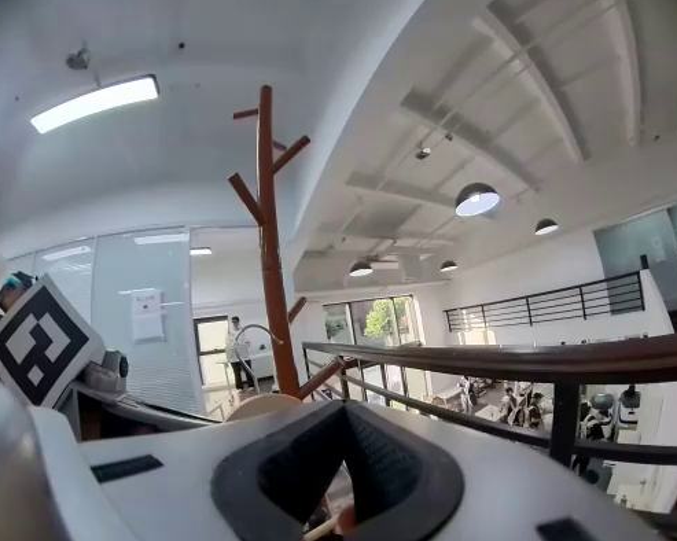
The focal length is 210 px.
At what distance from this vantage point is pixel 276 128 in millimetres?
2400

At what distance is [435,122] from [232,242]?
13.128ft

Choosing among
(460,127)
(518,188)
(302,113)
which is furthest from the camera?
(518,188)

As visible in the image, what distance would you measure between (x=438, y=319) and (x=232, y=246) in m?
6.752

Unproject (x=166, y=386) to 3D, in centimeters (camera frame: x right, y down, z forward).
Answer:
(-166.3, 104.8, 146.5)

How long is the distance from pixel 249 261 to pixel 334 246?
7.108 feet

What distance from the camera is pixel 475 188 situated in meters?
1.914

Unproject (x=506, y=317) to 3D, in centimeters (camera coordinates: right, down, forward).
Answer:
(470.3, 120.9, 471.4)

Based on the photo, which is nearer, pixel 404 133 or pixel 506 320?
pixel 404 133

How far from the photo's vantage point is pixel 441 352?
62.5 centimetres

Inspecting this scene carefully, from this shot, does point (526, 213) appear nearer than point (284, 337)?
No

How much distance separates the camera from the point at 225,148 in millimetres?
2357

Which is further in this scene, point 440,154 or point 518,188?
point 518,188

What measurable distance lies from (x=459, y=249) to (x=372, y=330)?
3.801 meters

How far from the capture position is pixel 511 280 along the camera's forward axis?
4.617 m

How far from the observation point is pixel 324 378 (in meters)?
0.268

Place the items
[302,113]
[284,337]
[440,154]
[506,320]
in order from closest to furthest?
1. [284,337]
2. [302,113]
3. [440,154]
4. [506,320]

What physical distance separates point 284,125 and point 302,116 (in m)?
0.442

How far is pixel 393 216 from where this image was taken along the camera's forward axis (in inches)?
191.05

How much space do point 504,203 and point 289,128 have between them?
5.309m

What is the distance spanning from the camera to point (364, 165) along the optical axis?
332.4cm

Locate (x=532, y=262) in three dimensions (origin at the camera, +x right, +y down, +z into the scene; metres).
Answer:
(4.873, -0.342, 4.085)

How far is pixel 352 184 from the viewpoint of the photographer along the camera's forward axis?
3.460 metres
